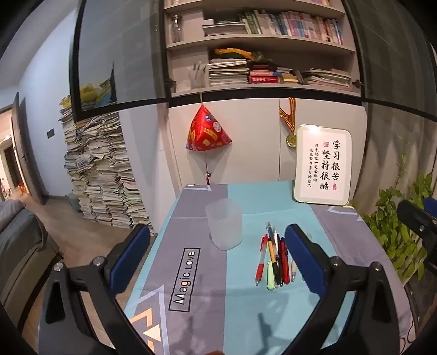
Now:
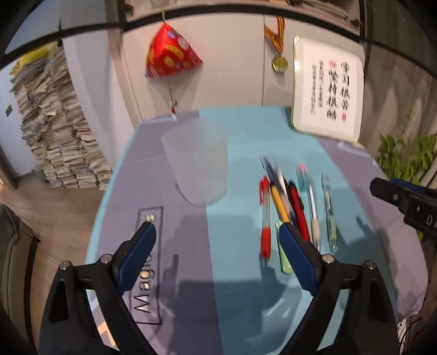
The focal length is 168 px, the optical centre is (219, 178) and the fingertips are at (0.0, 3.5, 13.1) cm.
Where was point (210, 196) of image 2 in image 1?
[230, 244]
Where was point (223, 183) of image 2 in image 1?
[238, 237]
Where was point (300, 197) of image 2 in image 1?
[286, 247]
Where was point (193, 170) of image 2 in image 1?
[221, 230]
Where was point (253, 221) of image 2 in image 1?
[254, 260]
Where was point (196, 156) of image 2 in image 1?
[223, 221]
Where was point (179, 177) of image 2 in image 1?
[213, 232]
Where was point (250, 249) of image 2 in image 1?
[250, 274]
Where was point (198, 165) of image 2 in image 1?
[224, 228]
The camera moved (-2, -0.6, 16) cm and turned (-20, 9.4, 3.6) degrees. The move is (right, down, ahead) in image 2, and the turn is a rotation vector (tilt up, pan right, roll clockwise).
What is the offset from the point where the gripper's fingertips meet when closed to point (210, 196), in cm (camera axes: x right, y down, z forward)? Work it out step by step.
Same point in image 1: (230, 244)
Lens distortion: too large to triangulate
Estimated depth ≈ 22.2 cm
Right of the camera = (x - centre x) · depth / focal length = (210 - 219) · 22.2 / 168 = -1.2 cm
Down from the camera = (y - centre y) · depth / focal length = (196 - 178) · 22.2 / 168 = 2.4 cm
Offset = (right, down, depth) - fingertips = (-1.2, 2.4, 22.2) - (0.0, 3.5, 13.1) = (-1.2, -1.1, 9.1) cm
Between the fingers? no
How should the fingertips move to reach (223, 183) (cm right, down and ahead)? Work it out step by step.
Same point in image 1: (238, 237)
Lens distortion: too large to triangulate
Estimated depth ≈ 22.5 cm
Right of the camera = (x - centre x) · depth / focal length = (223 - 219) · 22.5 / 168 = 0.5 cm
Down from the camera = (y - centre y) · depth / focal length = (183 - 178) · 22.5 / 168 = 0.7 cm
Offset = (right, down, depth) - fingertips = (0.5, 0.7, 22.5) - (0.0, 3.5, 13.1) = (0.5, -2.8, 9.4) cm
Between the fingers? no
